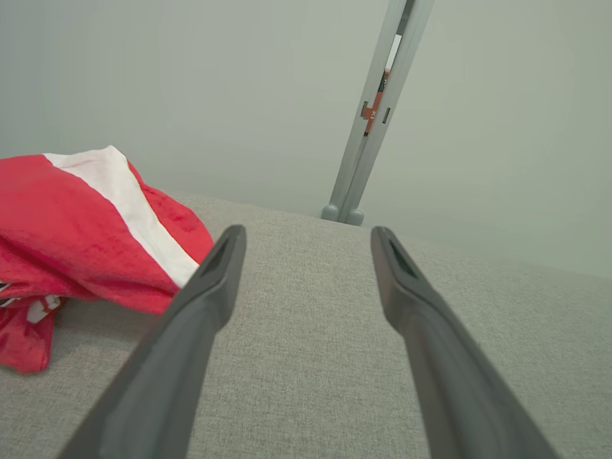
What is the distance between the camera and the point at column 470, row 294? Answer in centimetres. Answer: 37.4 centimetres.
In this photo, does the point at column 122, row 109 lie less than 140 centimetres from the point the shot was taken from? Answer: Yes.
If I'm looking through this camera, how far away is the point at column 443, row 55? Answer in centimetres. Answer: 62.8 centimetres.
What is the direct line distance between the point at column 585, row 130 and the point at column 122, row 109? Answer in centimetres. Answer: 105.7 centimetres.
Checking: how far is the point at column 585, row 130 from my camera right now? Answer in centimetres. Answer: 71.6 centimetres.
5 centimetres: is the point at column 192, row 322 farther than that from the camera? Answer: Yes.
